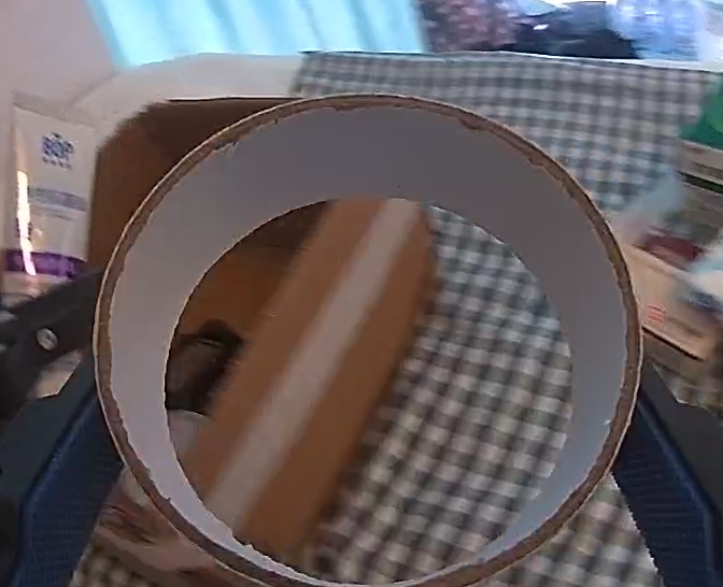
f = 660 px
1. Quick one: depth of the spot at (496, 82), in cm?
It's about 57.7 cm away.
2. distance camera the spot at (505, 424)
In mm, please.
Maybe 393 mm.
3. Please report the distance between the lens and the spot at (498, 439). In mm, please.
The spot at (498, 439) sits about 388 mm away.
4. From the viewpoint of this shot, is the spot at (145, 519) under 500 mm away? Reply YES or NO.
YES
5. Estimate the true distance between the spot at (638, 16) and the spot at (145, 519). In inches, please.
Looks like 66.6 in.
